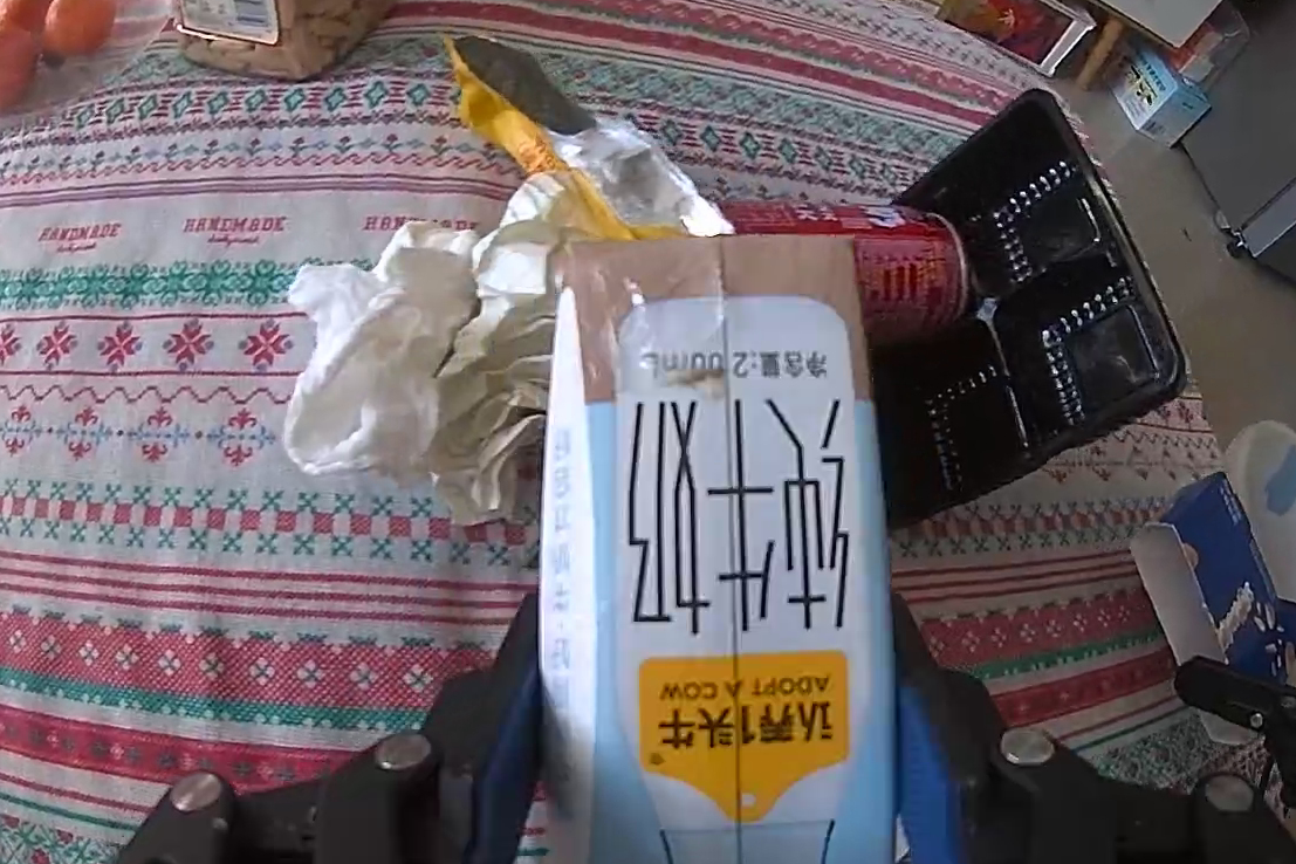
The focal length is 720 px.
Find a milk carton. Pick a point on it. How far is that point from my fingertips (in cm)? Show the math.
Where the fingertips would meet: at (710, 619), depth ≈ 13.1 cm
Milk carton: at (714, 585), depth ≈ 9.8 cm
Forward = object depth − fingertip depth = 9.8 − 13.1 = -3.3 cm
Right of the fingertips ≈ 0.1 cm
Down from the fingertips ≈ -1.3 cm
Straight-line distance = √(forward² + right² + down²) = √((-3.3)² + 0.1² + (-1.3)²) = 3.5 cm
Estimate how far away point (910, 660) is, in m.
0.099
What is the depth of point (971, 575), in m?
0.241
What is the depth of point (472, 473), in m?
0.187
